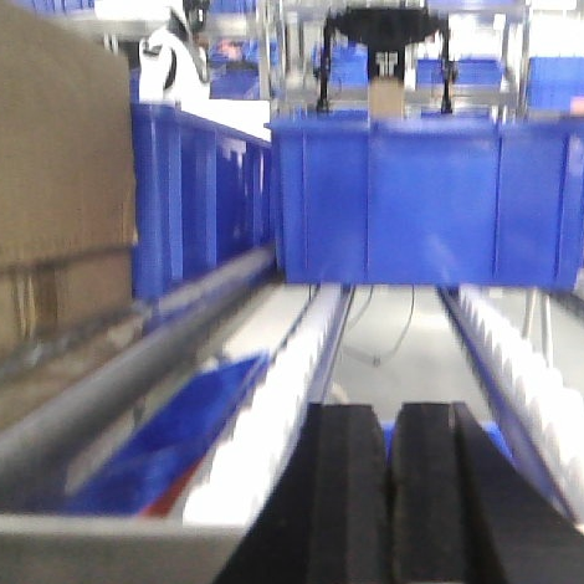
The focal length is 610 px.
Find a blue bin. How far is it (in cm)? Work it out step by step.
Position in the image: (433, 199)
Opposite edges: (435, 285), (437, 118)
Span in the image = sqrt((437 - 435)^2 + (285 - 118)^2) = 167 px
Actual span ≈ 17.2 cm
Distance = focal length * actual span / span in the image = 610 * 17.2 / 167 = 62.8 cm
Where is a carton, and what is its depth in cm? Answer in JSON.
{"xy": [46, 187], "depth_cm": 32.6}
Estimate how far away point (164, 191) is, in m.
0.526
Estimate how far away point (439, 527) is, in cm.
8.0
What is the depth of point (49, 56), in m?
0.392
